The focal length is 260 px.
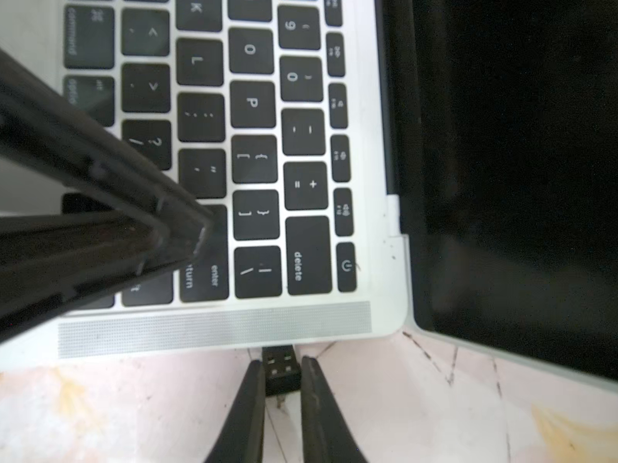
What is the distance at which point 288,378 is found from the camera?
9.4 centimetres

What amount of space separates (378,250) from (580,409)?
120 millimetres

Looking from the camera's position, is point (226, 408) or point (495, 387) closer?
point (226, 408)

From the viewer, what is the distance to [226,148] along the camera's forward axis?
0.090 meters

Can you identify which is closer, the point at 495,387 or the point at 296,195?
the point at 296,195

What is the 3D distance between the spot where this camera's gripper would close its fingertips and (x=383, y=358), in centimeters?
4.2

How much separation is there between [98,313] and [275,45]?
108mm

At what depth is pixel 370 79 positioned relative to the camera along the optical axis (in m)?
0.103

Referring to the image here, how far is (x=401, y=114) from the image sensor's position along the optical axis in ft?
0.342

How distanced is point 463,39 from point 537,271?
0.067 metres

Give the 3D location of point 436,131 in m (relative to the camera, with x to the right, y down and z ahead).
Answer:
(0.043, -0.032, 0.095)

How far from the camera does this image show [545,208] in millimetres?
71

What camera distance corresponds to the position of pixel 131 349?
8.0 cm

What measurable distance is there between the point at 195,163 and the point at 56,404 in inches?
3.58

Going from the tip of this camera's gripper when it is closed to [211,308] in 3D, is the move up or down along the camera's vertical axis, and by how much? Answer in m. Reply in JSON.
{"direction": "up", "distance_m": 0.024}

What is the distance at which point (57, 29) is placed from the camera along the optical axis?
0.077 m

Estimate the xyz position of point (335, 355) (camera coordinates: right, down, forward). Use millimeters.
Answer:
(10, 46, 106)

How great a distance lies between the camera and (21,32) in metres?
0.075

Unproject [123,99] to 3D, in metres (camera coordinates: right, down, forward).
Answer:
(-0.064, -0.042, 0.081)

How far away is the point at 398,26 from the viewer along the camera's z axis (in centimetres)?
10.3

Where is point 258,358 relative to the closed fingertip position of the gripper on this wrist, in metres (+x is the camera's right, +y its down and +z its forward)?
(-0.009, -0.004, 0.002)

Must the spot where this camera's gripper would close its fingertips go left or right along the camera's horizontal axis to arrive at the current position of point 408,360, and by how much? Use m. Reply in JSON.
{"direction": "right", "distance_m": 0.050}

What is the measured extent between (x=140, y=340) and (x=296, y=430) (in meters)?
0.066

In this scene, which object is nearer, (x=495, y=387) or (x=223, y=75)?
(x=223, y=75)
